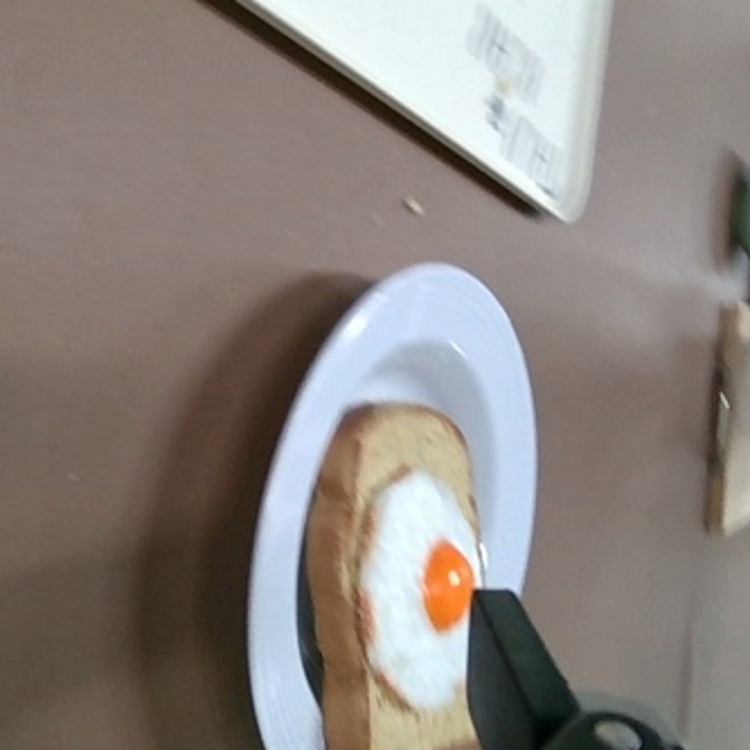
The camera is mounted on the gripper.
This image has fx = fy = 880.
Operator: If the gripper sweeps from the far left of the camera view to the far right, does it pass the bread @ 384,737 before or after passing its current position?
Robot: after
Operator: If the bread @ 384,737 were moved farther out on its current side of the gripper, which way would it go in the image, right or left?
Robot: right
